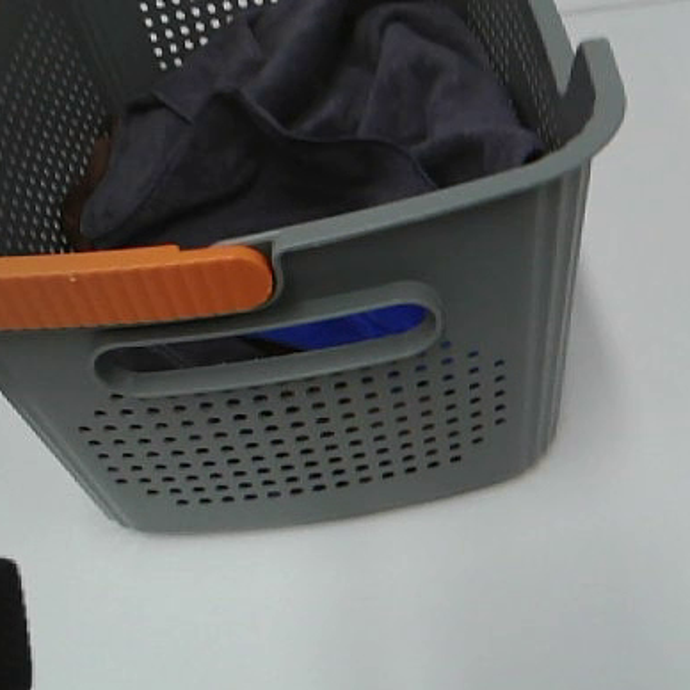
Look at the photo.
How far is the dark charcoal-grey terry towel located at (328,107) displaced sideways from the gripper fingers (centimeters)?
2.1 centimeters to the left
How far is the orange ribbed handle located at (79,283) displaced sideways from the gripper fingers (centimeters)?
8.6 centimeters to the left
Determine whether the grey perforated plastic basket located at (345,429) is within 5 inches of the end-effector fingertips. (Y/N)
N
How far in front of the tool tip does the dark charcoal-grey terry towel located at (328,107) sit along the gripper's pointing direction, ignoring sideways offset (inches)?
16.7 inches
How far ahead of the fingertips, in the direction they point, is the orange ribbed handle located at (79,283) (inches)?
6.2 inches
